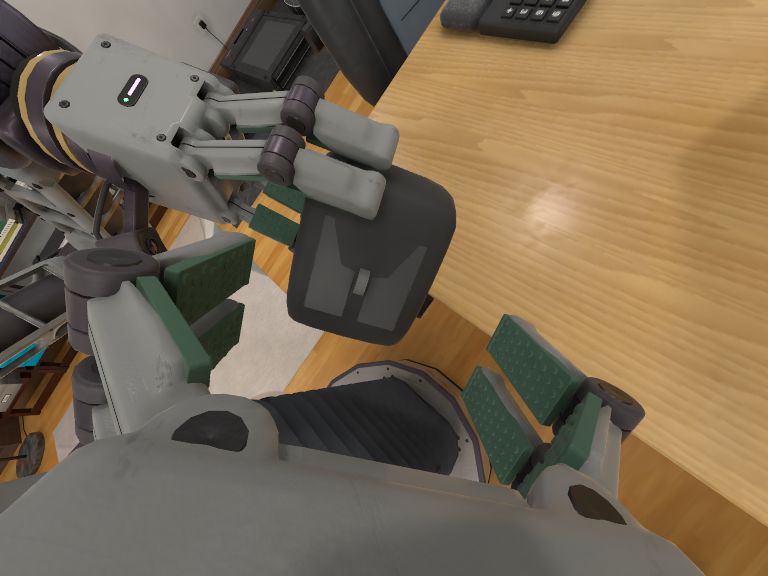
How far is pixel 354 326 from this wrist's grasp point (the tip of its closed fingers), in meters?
0.059

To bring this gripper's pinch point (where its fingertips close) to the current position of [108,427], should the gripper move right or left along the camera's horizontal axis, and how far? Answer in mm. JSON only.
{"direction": "left", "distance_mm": 58}

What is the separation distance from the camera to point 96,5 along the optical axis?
1.642 metres

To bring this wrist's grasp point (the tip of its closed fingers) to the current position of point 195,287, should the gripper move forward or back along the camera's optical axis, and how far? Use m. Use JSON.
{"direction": "back", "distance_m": 0.050}

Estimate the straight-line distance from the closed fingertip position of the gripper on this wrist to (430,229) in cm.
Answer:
6.3

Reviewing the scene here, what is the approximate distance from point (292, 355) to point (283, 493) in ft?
4.737

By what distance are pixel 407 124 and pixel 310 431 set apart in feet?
1.647

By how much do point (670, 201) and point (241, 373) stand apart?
5.538 ft

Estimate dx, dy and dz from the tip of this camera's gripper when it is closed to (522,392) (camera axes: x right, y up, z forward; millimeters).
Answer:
(58, -21, -24)

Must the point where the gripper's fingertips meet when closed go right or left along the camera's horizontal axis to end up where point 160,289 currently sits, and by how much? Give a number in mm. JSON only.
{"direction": "left", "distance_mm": 42}

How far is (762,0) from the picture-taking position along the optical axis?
0.978ft

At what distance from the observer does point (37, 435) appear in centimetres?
219.1

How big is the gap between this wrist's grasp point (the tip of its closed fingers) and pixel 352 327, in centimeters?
6.1

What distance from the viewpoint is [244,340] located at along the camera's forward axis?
152.6cm

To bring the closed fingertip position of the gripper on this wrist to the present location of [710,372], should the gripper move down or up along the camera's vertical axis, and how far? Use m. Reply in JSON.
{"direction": "down", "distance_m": 0.059}

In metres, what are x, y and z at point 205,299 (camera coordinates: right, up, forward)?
(-0.055, -0.004, 0.086)

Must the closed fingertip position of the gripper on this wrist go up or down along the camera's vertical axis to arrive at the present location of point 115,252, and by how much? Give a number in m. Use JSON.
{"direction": "up", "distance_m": 0.026}

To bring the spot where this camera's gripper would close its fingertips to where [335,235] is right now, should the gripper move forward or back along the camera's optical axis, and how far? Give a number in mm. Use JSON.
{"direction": "forward", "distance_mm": 23}

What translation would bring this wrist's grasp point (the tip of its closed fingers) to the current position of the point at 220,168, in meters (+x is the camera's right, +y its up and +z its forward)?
(-0.075, 0.077, 0.009)

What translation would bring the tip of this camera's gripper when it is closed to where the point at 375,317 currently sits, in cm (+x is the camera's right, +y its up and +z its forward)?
(0.0, 0.0, 4.7)
